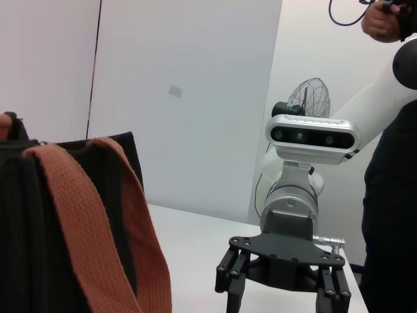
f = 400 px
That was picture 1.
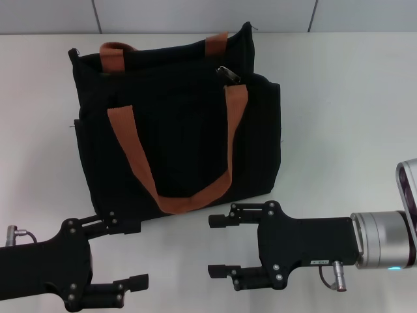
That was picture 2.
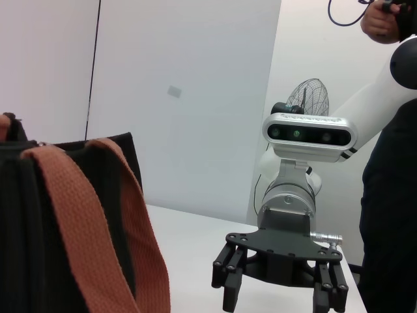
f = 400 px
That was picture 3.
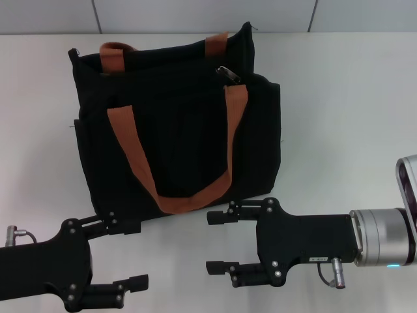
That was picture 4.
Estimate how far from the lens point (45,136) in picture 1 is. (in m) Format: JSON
{"result_m": 0.773}
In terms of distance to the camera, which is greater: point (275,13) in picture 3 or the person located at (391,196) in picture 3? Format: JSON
{"result": "person located at (391,196) in picture 3"}
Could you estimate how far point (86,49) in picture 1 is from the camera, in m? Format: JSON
{"result_m": 0.849}
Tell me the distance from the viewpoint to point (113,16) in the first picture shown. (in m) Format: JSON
{"result_m": 0.860}
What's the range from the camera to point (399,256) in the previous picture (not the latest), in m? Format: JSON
{"result_m": 1.083}
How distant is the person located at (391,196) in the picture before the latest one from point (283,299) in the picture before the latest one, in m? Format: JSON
{"result_m": 0.610}
